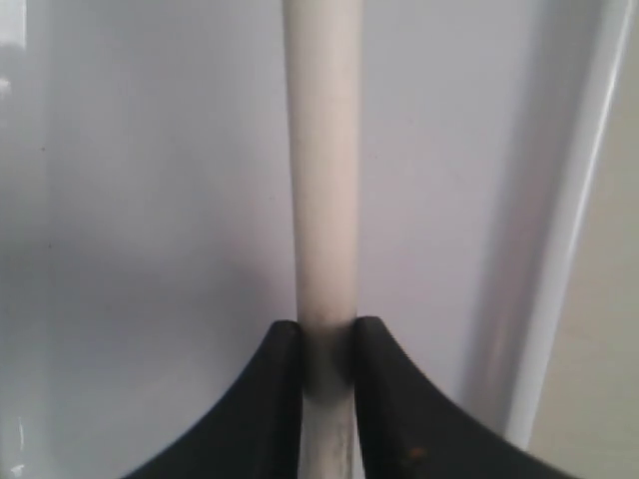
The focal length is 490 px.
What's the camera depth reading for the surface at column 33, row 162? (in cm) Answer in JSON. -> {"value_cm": 18.2}
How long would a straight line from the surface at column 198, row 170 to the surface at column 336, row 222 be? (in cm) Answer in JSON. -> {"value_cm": 7.7}
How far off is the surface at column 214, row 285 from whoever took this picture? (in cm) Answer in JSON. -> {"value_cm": 16.8}
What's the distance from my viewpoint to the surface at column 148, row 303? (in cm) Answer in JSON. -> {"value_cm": 17.8}
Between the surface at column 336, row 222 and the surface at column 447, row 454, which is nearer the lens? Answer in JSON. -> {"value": "surface at column 447, row 454"}
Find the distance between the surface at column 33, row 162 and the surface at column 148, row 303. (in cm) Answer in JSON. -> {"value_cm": 6.7}
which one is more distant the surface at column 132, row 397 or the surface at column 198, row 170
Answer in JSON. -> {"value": "surface at column 132, row 397"}
